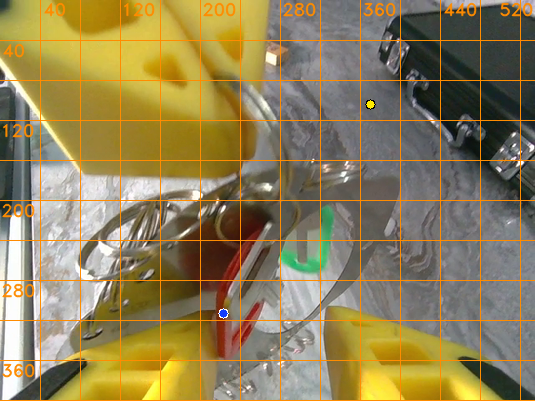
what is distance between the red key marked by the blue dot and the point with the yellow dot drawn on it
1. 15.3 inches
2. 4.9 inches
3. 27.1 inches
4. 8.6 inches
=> 1. 15.3 inches
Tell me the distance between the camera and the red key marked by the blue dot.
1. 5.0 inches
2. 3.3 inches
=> 2. 3.3 inches
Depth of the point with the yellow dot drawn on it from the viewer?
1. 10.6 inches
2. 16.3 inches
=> 2. 16.3 inches
